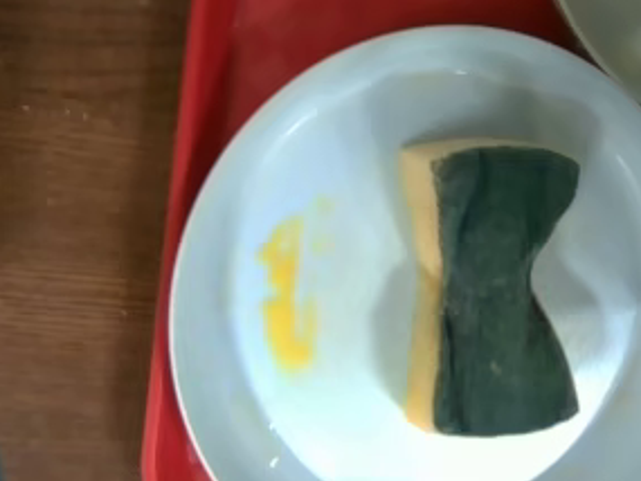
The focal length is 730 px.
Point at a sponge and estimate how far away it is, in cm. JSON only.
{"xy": [486, 185], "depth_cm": 22.0}
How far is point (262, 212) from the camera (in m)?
0.240
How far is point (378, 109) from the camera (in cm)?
24.6
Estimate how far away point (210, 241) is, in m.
0.230
